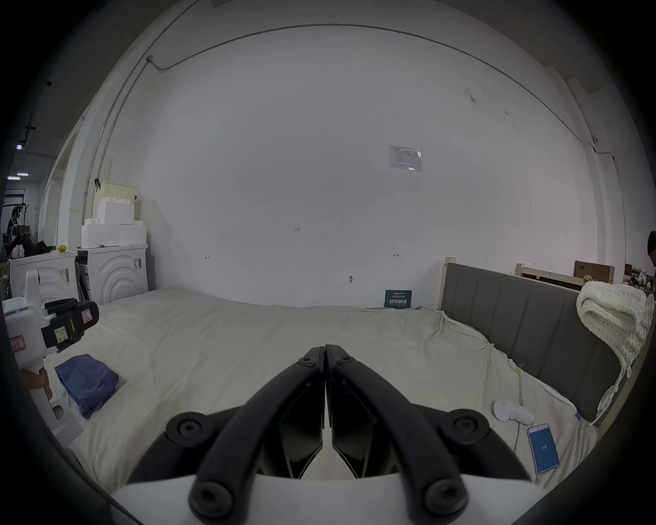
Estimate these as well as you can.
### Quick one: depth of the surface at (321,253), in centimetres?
approximately 116.0 cm

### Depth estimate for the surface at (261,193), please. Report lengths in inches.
approximately 44.7 in

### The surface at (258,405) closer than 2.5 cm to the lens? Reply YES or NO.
NO

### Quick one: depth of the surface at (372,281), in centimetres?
approximately 116.6 cm

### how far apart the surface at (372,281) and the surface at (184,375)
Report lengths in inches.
approximately 41.5 in

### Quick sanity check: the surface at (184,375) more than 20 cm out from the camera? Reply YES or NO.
YES

